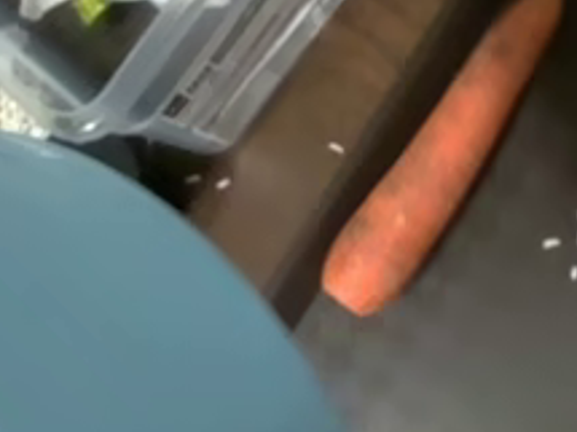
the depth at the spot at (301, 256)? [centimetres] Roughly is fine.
34 centimetres
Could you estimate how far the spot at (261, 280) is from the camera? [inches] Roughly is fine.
14 inches
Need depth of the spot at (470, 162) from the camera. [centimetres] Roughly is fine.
30 centimetres
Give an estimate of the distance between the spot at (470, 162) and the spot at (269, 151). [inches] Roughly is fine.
3 inches
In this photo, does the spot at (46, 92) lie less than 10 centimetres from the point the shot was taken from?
no
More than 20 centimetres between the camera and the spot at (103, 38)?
yes
